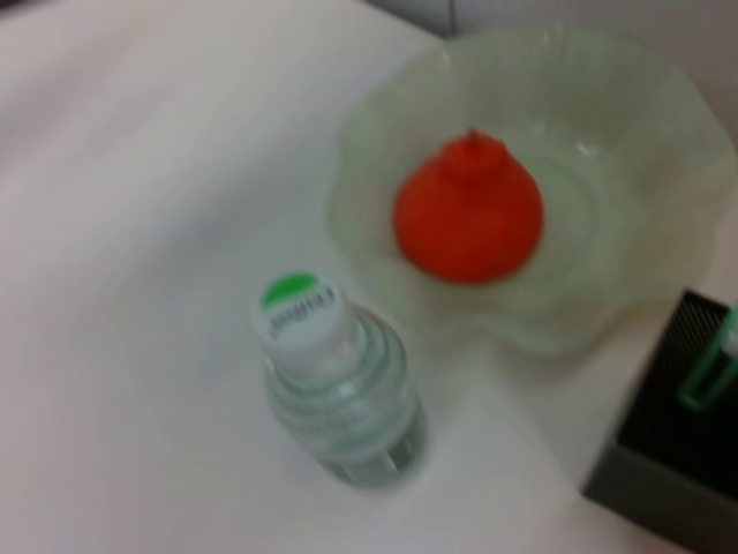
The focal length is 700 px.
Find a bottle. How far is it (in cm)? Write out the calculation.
Position in the image: (336, 387)
Endpoints: (287, 429), (387, 324)
Size in the image = √((387 - 287)² + (429 - 324)²) = 145 px
Real size ≈ 5.7 cm
Depth = focal length × real size / size in the image = 700 × 5.7 / 145 = 27.5 cm
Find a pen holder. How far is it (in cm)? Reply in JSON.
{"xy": [675, 463], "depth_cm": 24.6}
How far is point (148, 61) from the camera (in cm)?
55.3
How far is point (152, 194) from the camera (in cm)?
48.5
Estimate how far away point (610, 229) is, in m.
0.412
